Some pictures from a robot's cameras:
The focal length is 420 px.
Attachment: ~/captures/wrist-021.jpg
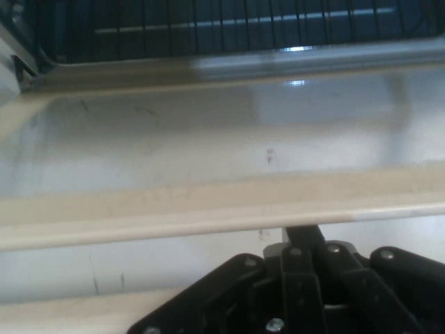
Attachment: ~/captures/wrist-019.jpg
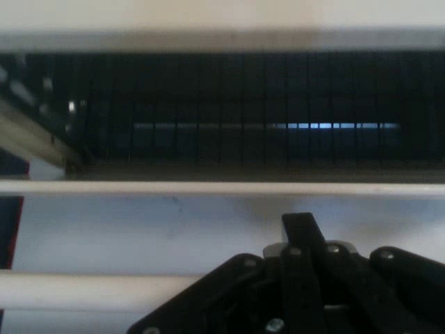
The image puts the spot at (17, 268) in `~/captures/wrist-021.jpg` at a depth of 14.7 in.
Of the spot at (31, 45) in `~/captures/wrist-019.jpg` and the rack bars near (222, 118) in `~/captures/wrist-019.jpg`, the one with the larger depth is the rack bars near (222, 118) in `~/captures/wrist-019.jpg`.
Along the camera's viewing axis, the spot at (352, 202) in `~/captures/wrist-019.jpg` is 18.1 in out.
